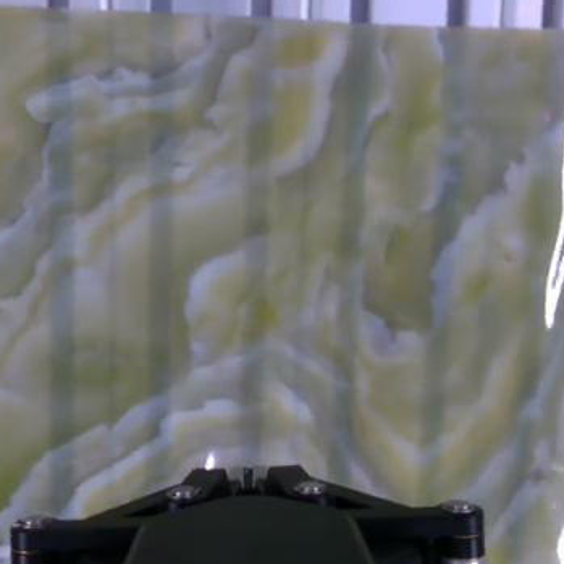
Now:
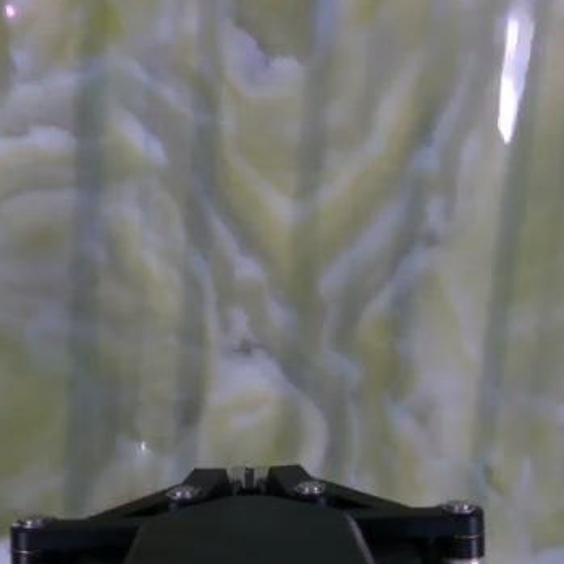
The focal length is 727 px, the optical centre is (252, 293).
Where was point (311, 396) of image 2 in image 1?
out of view
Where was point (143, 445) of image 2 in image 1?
out of view
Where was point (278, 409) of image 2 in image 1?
out of view
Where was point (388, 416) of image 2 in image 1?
out of view
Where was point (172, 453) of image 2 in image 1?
out of view
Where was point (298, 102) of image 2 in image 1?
[418, 365]
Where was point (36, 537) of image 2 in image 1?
on the gripper
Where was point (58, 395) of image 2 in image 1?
out of view
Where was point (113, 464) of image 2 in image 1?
out of view
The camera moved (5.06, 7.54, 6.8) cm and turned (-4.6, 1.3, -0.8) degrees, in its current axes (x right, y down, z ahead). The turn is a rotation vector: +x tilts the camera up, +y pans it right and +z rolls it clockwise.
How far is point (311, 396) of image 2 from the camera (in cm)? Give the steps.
In image 1: out of view, so can't triangulate
Estimated depth: about 28.4 cm
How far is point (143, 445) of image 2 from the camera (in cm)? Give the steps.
In image 1: out of view, so can't triangulate
Estimated depth: about 28.0 cm
